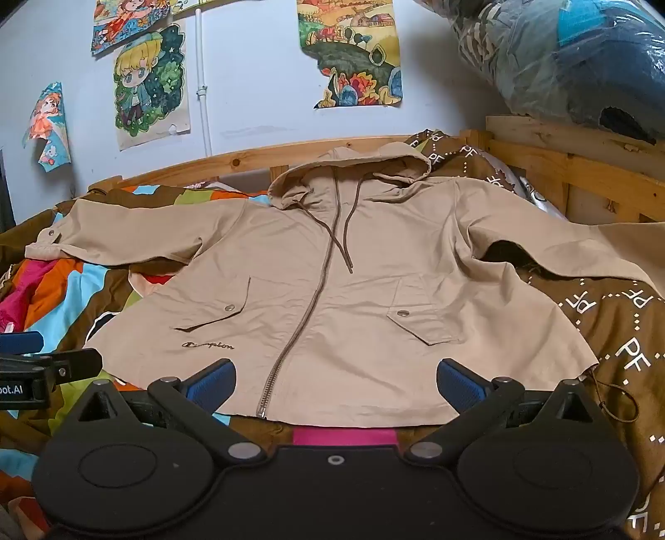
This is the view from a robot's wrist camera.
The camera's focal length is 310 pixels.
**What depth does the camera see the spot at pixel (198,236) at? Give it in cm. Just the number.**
56.7

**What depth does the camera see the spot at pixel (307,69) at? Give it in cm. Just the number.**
66.7

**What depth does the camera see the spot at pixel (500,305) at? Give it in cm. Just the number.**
30.3

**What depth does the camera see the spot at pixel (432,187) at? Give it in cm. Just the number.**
56.0

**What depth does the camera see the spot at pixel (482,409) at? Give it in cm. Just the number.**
7.1

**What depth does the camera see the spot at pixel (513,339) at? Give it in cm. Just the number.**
27.2

